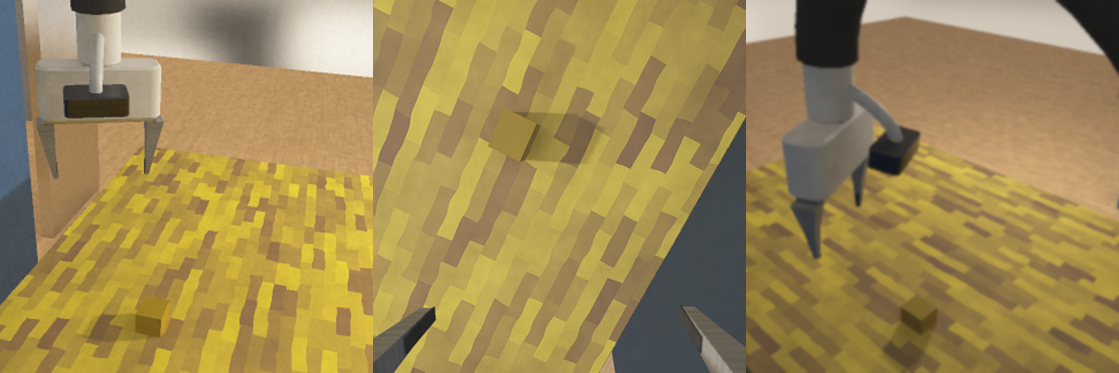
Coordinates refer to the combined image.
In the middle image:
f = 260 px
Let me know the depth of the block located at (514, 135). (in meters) 0.257
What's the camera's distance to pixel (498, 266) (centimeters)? 31.0
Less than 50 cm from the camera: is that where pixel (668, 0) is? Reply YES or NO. YES
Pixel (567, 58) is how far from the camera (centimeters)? 27.0
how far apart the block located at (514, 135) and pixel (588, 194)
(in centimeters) 10.1
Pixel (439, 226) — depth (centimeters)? 30.7
